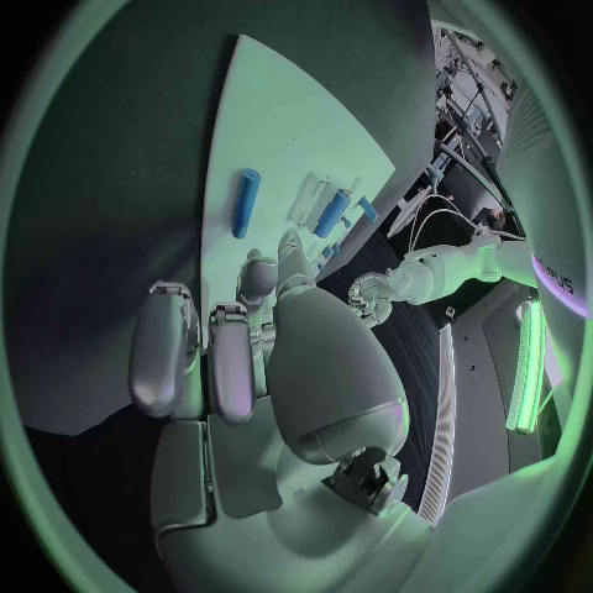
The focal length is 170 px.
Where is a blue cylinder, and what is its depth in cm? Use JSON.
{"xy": [250, 179], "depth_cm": 10.3}
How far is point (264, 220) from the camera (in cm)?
17.0
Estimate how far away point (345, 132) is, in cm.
13.6
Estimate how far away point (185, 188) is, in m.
0.09
